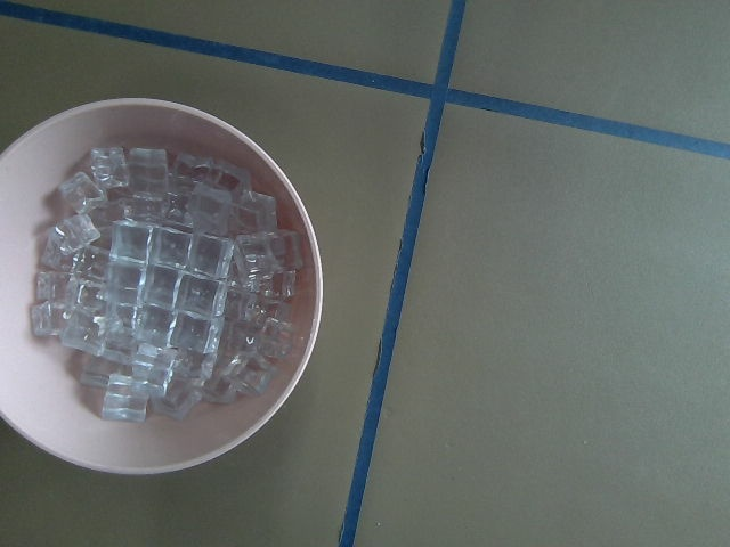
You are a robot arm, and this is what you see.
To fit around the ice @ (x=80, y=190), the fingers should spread 0.022 meters.
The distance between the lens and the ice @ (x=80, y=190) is 0.326 meters.
